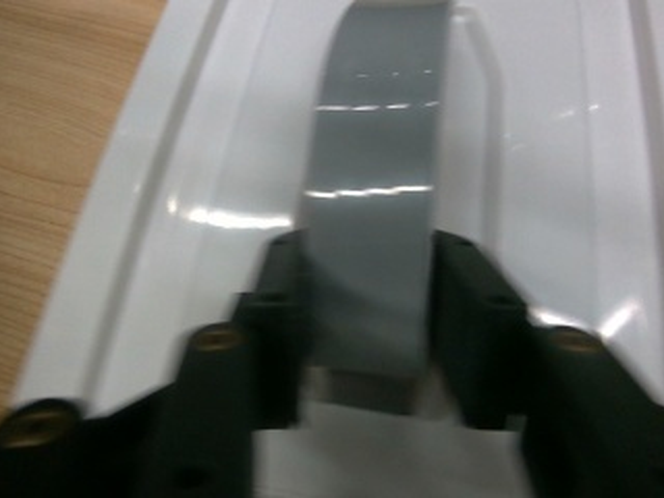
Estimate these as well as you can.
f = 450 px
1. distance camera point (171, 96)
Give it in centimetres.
Looks like 14.8 cm.
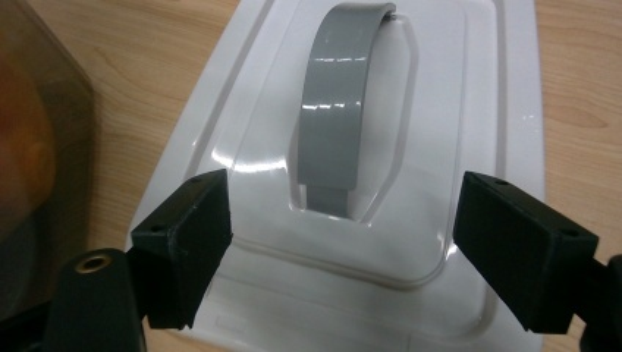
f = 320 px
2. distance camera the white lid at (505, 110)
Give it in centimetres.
Looks like 15.8 cm.
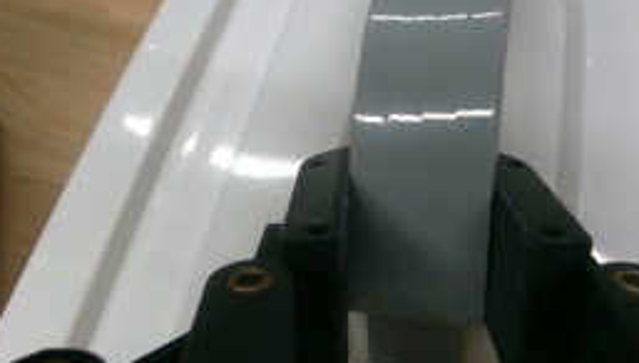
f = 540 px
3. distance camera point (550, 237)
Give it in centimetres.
Looks like 7.3 cm.
